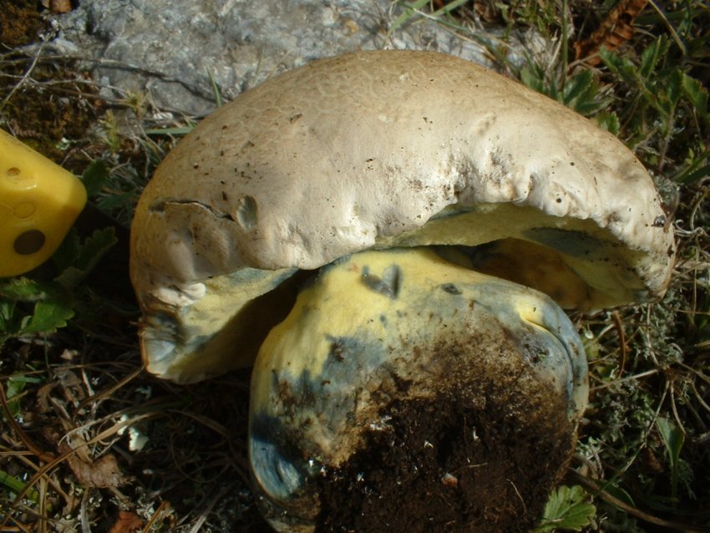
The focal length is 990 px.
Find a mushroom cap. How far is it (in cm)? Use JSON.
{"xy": [385, 193], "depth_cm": 12.3}
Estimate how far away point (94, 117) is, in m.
0.19
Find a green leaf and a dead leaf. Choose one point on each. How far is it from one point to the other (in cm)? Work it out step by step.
Green leaf: pixel (671, 449), depth ~ 16.5 cm
Dead leaf: pixel (94, 469), depth ~ 17.0 cm
Difference across the image ~ 9.8 cm
Depth difference = 17.0 - 16.5 = 0.5 cm
Straight-line distance = sqrt(difference across the image**2 + depth difference**2) = sqrt(9.8**2 + 0.5**2) = 9.8 cm
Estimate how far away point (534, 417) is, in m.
0.14
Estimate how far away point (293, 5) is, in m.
0.20
